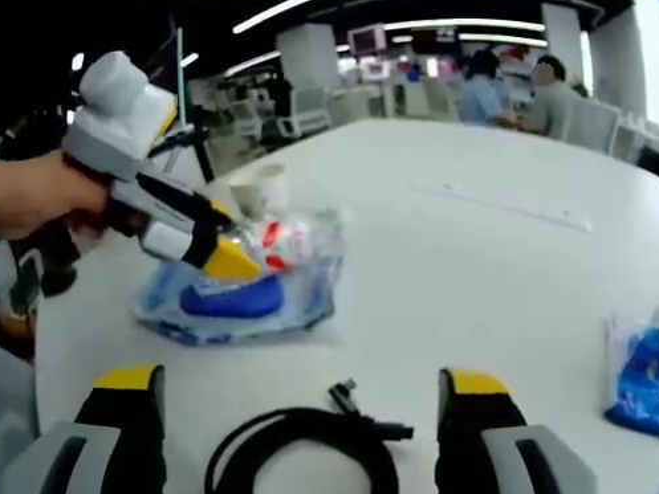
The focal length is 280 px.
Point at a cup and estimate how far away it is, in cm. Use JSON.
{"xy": [261, 188], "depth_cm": 30.3}
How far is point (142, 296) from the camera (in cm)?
28.1
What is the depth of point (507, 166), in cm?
41.6
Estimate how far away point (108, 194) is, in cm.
15.0
